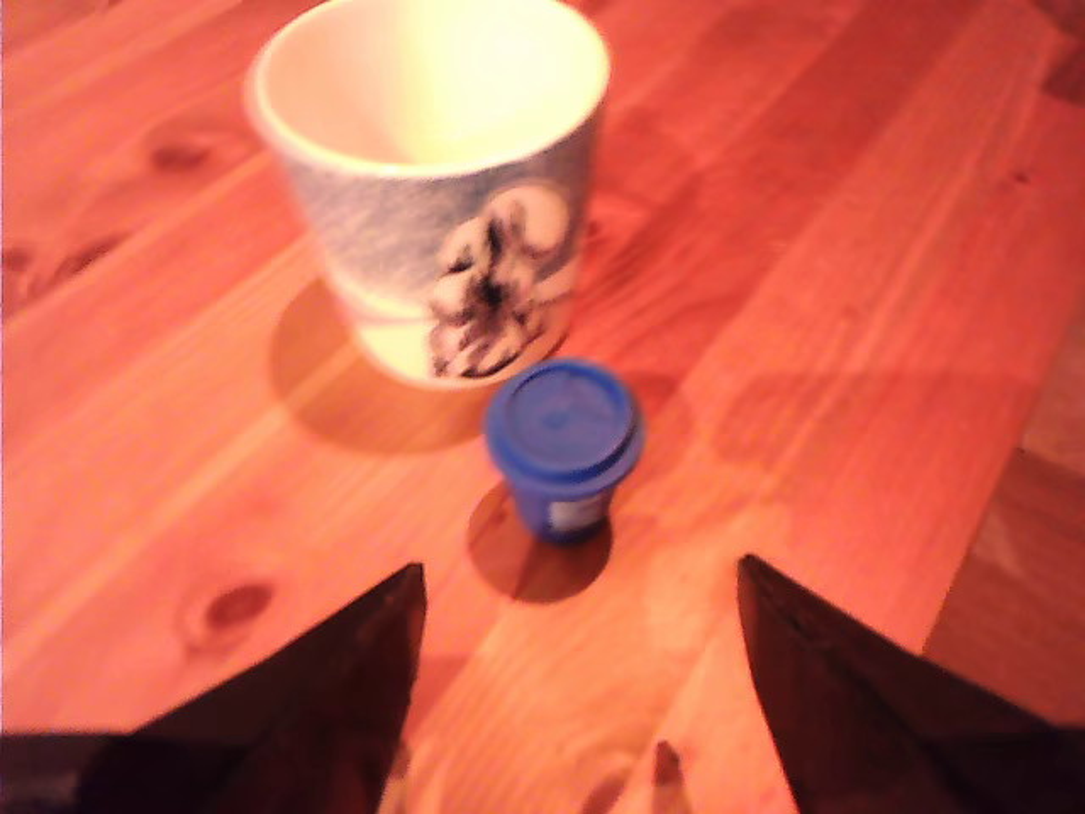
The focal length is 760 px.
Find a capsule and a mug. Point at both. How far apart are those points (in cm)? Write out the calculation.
Capsule: pixel (567, 445), depth ≈ 16.7 cm
Mug: pixel (431, 189), depth ≈ 16.1 cm
Offset in the image plane ≈ 6.1 cm
Depth offset = 16.7 - 16.1 = 0.6 cm
Distance = sqrt(offset in the image plane^2 + depth offset^2) = sqrt(6.1^2 + 0.6^2) = 6.1 cm
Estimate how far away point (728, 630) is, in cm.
18.4
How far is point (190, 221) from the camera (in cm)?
27.0
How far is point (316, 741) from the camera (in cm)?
8.6
